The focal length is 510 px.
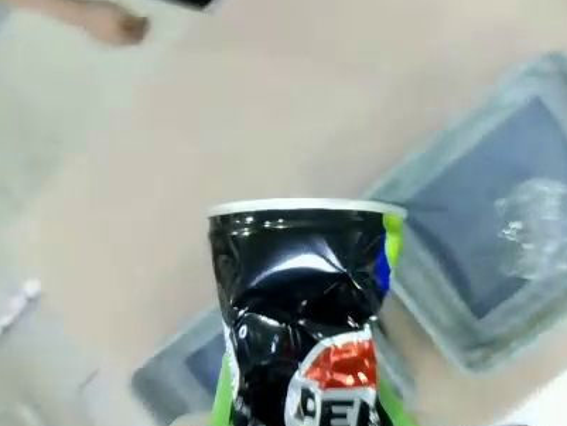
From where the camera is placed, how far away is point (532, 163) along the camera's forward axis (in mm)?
511

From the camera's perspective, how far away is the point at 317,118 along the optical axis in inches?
22.66

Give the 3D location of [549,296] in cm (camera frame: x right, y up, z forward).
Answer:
(29.7, -8.9, 51.5)

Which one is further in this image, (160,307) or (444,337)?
(160,307)

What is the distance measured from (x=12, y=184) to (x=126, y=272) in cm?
144.7

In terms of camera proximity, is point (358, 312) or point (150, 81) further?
point (150, 81)

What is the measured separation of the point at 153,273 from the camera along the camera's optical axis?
25.77 inches

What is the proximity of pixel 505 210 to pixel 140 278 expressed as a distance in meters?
0.46

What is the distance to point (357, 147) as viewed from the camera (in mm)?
567

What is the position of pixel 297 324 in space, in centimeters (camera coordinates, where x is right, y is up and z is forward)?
(0.3, -2.4, 11.1)

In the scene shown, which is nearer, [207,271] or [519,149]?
[519,149]

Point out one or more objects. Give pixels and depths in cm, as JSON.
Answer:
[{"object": "dented dark-blue can", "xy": [303, 357], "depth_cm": 11.0}]

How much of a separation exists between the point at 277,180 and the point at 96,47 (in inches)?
53.24

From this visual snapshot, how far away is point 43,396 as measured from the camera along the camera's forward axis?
189.4 cm

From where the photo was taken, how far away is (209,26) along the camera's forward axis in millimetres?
596

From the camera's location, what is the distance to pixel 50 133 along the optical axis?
1.74m

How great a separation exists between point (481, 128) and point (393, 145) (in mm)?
99

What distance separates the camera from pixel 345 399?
0.358 feet
